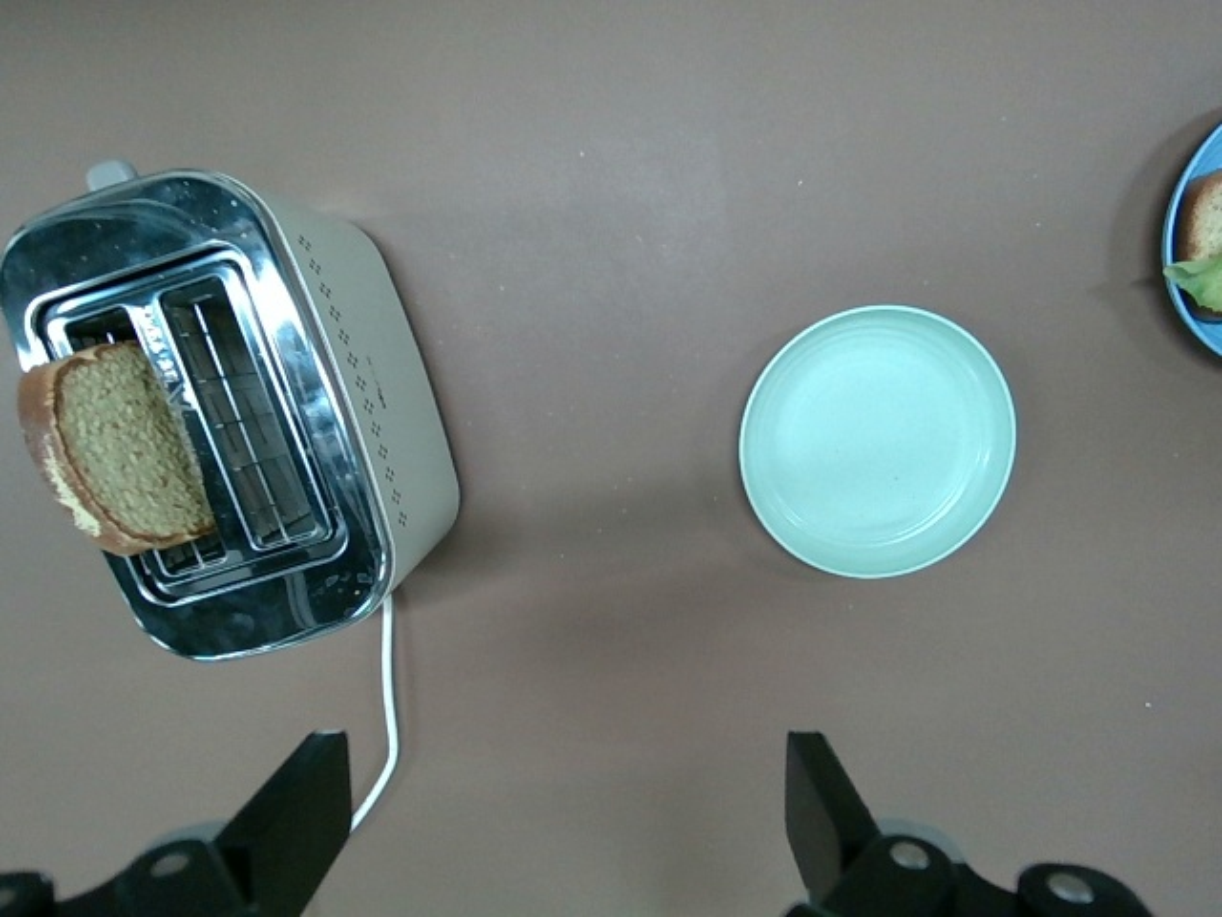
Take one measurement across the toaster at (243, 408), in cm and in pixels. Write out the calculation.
Physical size ≈ 24.5 cm
Edges: (141, 176), (339, 625)
Apparent size = sqrt((339 - 141)^2 + (625 - 176)^2) = 491 px
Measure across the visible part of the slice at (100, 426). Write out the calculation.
Physical size ≈ 9.9 cm
Edges: (71, 356), (151, 549)
Apparent size = sqrt((151 - 71)^2 + (549 - 356)^2) = 209 px
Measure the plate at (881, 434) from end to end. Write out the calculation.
Physical size ≈ 20.0 cm
Edges: (739, 442), (1014, 442)
Apparent size = 1014 - 739 = 275 px
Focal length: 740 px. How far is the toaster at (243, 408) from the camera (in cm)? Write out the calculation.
Distance from the camera = focal length * physical size / apparent size = 740 * 24.5 / 491 = 36.9 cm
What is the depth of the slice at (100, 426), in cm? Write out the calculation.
Distance from the camera = focal length * physical size / apparent size = 740 * 9.9 / 209 = 35.1 cm
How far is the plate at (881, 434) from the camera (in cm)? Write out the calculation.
Distance from the camera = focal length * physical size / apparent size = 740 * 20.0 / 275 = 53.8 cm
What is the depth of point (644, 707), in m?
0.60
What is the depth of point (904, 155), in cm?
52.0
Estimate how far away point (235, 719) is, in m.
0.61
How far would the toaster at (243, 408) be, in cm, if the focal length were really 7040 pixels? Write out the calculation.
Distance from the camera = focal length * physical size / apparent size = 7040 * 24.5 / 491 = 351.3 cm
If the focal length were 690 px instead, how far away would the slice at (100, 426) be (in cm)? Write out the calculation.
Distance from the camera = focal length * physical size / apparent size = 690 * 9.9 / 209 = 32.7 cm
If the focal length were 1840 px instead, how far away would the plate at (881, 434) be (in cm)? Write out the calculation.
Distance from the camera = focal length * physical size / apparent size = 1840 * 20.0 / 275 = 133.8 cm
